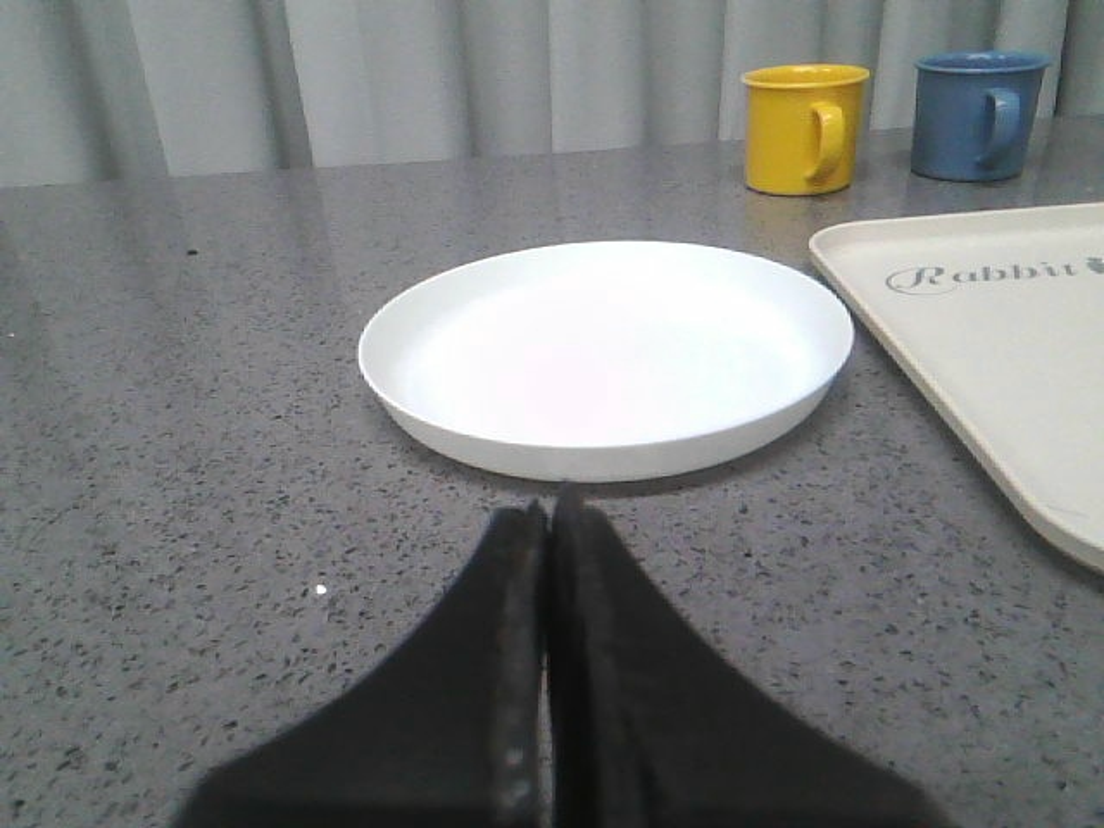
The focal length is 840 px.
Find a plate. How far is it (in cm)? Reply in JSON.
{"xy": [592, 361], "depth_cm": 34.1}
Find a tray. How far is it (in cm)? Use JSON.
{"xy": [984, 302], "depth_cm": 36.5}
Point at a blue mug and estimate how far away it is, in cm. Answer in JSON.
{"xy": [975, 95], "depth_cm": 51.6}
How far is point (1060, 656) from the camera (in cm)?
19.2
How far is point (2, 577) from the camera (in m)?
0.24
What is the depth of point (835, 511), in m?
0.24
